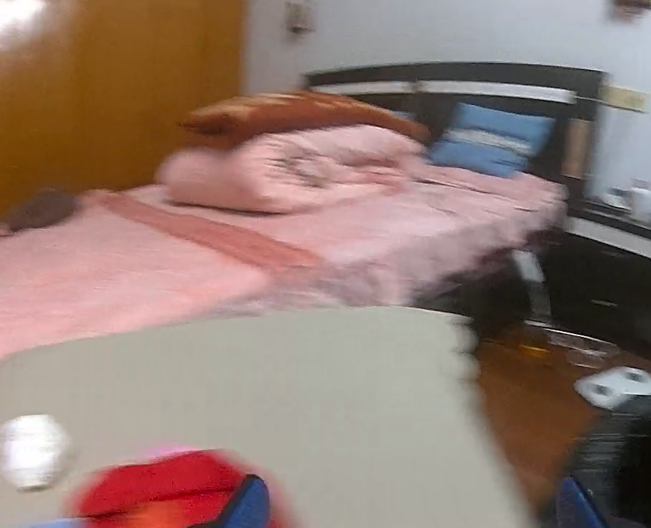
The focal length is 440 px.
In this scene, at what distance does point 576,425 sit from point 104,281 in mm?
1178

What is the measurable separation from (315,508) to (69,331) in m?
0.57

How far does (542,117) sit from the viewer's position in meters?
1.64

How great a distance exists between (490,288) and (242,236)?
0.78 meters

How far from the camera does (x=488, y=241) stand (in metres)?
1.28

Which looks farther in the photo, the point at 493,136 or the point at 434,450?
the point at 493,136

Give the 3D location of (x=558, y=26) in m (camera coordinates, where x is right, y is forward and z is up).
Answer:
(0.922, 1.545, 1.110)

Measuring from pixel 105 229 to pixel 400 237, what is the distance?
35.63 inches

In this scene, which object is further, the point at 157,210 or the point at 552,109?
the point at 552,109

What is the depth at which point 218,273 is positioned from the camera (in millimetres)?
831

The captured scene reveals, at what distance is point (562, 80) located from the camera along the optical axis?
1565 millimetres

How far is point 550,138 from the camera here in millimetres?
1641

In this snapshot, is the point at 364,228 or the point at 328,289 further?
the point at 364,228

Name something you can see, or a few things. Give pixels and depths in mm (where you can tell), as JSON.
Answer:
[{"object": "beige table", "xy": [269, 387], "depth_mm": 368}, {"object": "crumpled white paper ball", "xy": [32, 449]}]

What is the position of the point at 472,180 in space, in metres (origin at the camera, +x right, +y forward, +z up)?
(0.534, 1.583, 0.329)

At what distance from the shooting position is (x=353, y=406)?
33.9cm

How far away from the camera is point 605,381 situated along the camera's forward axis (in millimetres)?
1099

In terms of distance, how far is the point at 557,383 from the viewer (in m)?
1.14
